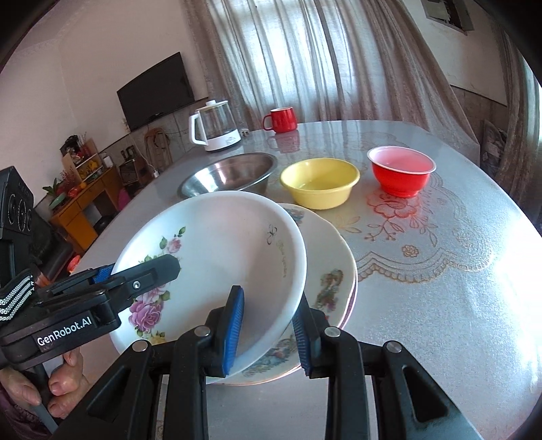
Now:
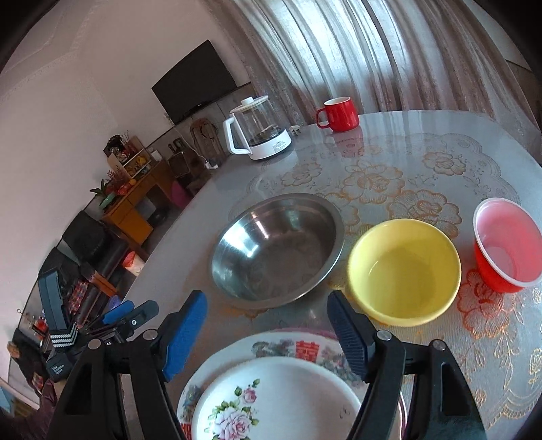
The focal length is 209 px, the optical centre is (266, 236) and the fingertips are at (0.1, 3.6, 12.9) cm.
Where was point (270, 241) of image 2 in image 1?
[225, 184]
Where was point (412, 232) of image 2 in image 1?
[327, 166]
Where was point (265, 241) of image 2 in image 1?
[222, 184]
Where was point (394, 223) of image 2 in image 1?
[314, 161]
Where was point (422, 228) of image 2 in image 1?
[334, 163]
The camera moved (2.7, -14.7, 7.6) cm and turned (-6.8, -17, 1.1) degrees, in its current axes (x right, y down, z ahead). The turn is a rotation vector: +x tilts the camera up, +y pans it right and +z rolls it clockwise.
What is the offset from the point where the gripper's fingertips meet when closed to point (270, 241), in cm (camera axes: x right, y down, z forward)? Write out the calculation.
Same point in image 1: (225, 184)
Lens distortion: small
With the camera's turn undone = (225, 184) rotated by (6.8, 17, -1.1) degrees = (286, 158)
Shift in y = 158 - 241 = -83 px
Pixels from centre = 158 - 236 = -78 px
Depth = (focal length × move down - pixels from centre × move ahead) / shift = (209 × (-14.7) - (-78) × 7.6) / (-83) = (-3072.3 - (-592.8)) / (-83) = -2479.5 / (-83) = 29.9 cm
Right of the camera = (x - centre x) × depth / focal length = (270 - 266) × 29.9 / 209 = 0.6 cm
Down from the camera = (y - centre y) × depth / focal length = (241 - 236) × 29.9 / 209 = 0.7 cm
From the fingertips = (right, down, depth) - fingertips = (0.6, 0.7, 29.9) - (0.1, 3.6, 12.9) = (0.5, -2.9, 17.0) cm
Is that point where the fingertips would close? no
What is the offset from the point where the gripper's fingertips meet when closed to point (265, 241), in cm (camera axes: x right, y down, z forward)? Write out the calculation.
Same point in image 1: (222, 184)
Lens distortion: small
With the camera's turn undone = (222, 184) rotated by (6.8, 17, -1.1) degrees = (283, 158)
Shift in y = 158 - 241 = -83 px
Pixels from centre = 158 - 236 = -78 px
Depth = (focal length × move down - pixels from centre × move ahead) / shift = (209 × (-14.7) - (-78) × 7.6) / (-83) = (-3072.3 - (-592.8)) / (-83) = -2479.5 / (-83) = 29.9 cm
Right of the camera = (x - centre x) × depth / focal length = (265 - 266) × 29.9 / 209 = -0.1 cm
Down from the camera = (y - centre y) × depth / focal length = (241 - 236) × 29.9 / 209 = 0.7 cm
From the fingertips = (right, down, depth) - fingertips = (-0.1, 0.7, 29.9) - (0.1, 3.6, 12.9) = (-0.2, -2.9, 17.0) cm
Is that point where the fingertips would close? no
